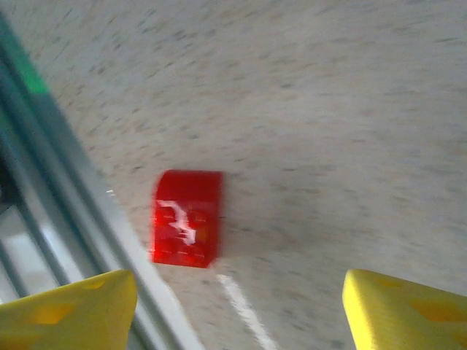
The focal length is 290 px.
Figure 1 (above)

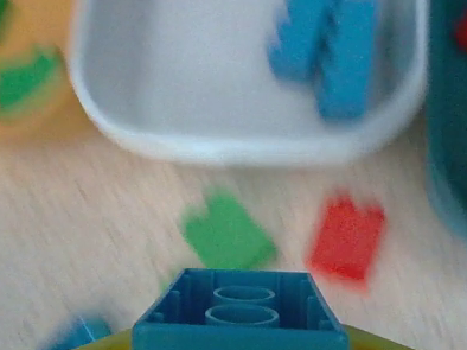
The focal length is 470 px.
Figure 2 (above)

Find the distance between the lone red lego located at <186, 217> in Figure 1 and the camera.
5.6 inches.
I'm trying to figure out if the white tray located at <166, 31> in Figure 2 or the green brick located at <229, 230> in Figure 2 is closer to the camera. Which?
The green brick.
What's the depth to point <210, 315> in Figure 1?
6.1 inches.
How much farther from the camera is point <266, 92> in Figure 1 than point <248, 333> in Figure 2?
3.5 inches.
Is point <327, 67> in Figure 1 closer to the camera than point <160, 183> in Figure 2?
Yes.
